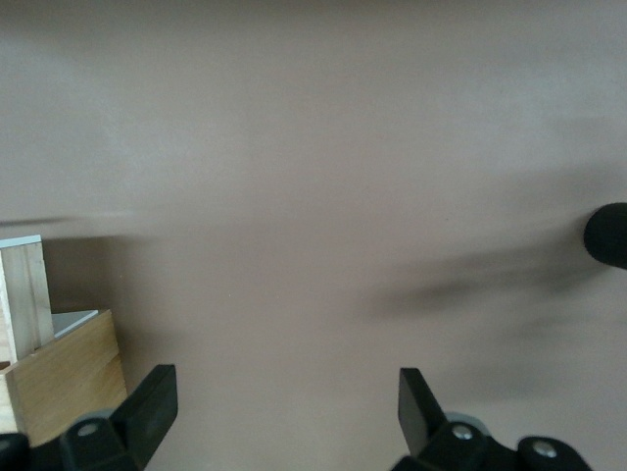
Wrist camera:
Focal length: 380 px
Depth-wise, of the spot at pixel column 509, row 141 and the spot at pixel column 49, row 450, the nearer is the spot at pixel column 49, row 450.
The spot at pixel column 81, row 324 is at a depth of 54 cm.
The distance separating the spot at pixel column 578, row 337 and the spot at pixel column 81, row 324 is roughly 76 cm.
